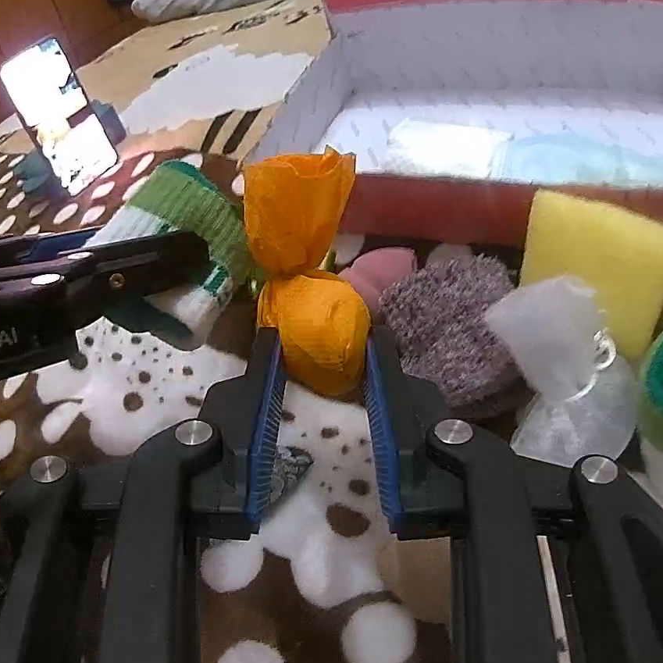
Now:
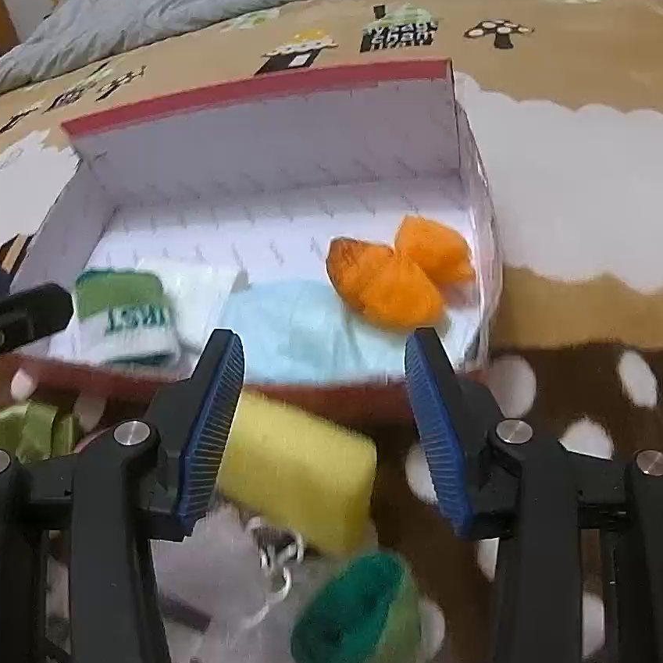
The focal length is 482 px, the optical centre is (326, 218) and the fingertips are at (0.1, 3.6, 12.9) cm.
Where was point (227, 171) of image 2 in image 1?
[481, 63]
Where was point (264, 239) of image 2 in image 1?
[518, 118]
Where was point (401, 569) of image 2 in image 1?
out of view
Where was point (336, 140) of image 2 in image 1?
[583, 46]
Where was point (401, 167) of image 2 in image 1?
[631, 79]
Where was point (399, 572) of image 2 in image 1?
out of view
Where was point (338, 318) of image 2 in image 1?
[615, 159]
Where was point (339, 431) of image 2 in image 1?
[651, 219]
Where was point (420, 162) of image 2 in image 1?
[648, 77]
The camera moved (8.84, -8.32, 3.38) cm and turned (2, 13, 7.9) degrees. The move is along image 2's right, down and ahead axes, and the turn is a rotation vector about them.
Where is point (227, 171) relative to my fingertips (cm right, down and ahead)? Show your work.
Same point in image 1: (481, 63)
Lens distortion: too large to triangulate
Depth ≈ 32.7 cm
Right of the camera = (x - centre x) × depth / focal length = (227 - 326) × 32.7 / 482 = -6.7 cm
Down from the camera = (y - centre y) × depth / focal length = (171 - 218) × 32.7 / 482 = -3.2 cm
Offset = (right, down, depth) - fingertips = (-6.7, -3.2, 32.7) - (0.1, 3.6, 12.9) = (-6.8, -6.8, 19.8) cm
Between the fingers? no
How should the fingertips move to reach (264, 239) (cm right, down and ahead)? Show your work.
Same point in image 1: (518, 118)
Lens distortion: too large to triangulate
Depth ≈ 30.0 cm
Right of the camera = (x - centre x) × depth / focal length = (264 - 326) × 30.0 / 482 = -3.9 cm
Down from the camera = (y - centre y) × depth / focal length = (239 - 218) × 30.0 / 482 = 1.3 cm
Offset = (right, down, depth) - fingertips = (-3.9, 1.3, 30.0) - (0.1, 3.6, 12.9) = (-4.0, -2.3, 17.1) cm
Between the fingers? no
